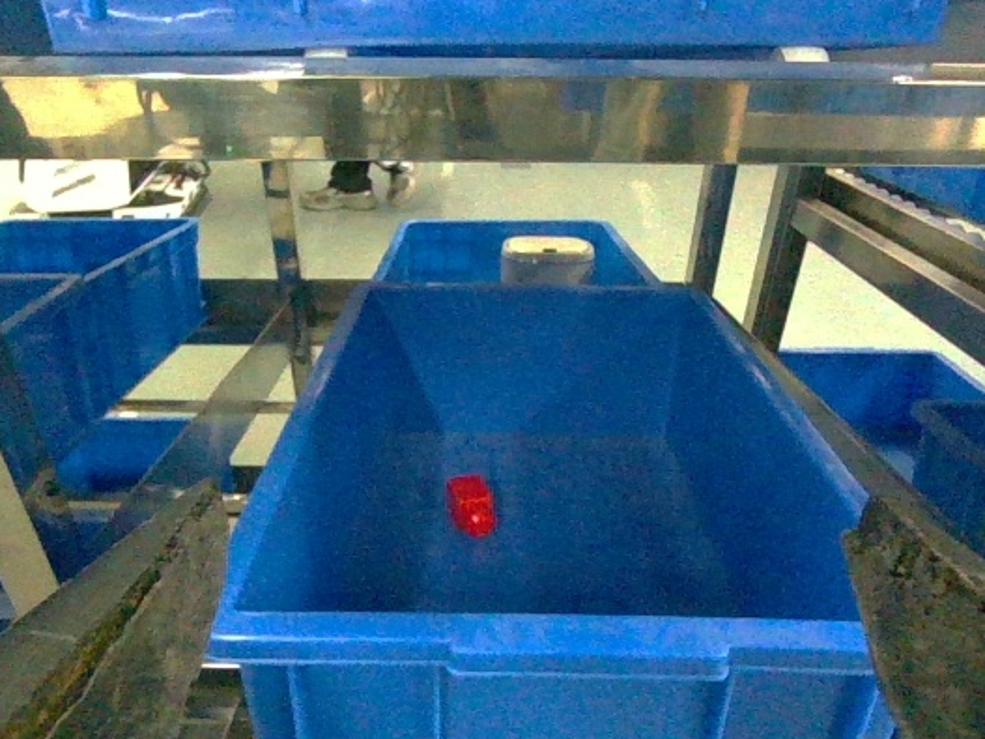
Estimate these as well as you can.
Which way is the blue bin at (460, 665) from the gripper, left or right? Answer: left
Would the blue bin at (460, 665) remain out ahead of the end effector after it moves 20 cm forward? Answer: No.
Which vertical adjustment, up or down in the camera picture, aims the jaws straight at the blue bin at (460, 665)? Answer: down
